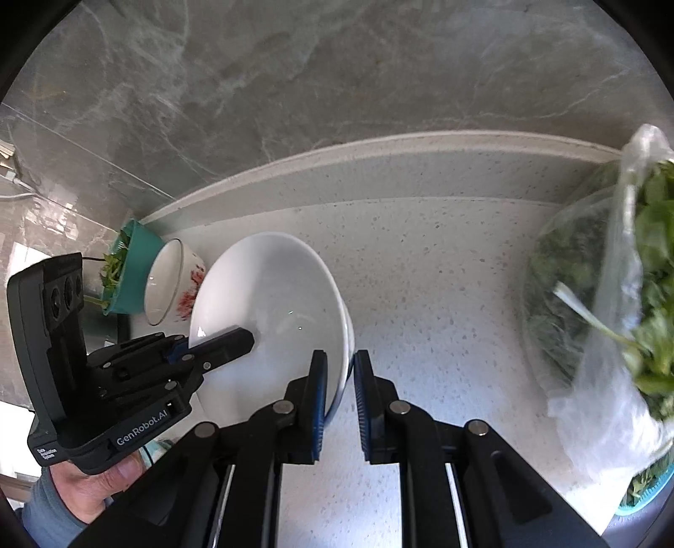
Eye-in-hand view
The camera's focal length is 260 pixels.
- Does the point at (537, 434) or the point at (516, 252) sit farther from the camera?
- The point at (516, 252).
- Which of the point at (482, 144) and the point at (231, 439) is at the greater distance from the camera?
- The point at (482, 144).
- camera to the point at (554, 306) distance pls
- 10.3 cm.
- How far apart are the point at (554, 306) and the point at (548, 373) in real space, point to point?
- 5.5 cm.
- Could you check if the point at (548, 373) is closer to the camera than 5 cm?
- No.
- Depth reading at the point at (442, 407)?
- 15.2 cm.
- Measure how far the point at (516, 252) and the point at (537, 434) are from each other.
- 13.0 cm.
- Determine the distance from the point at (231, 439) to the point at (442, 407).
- 14.0 cm.
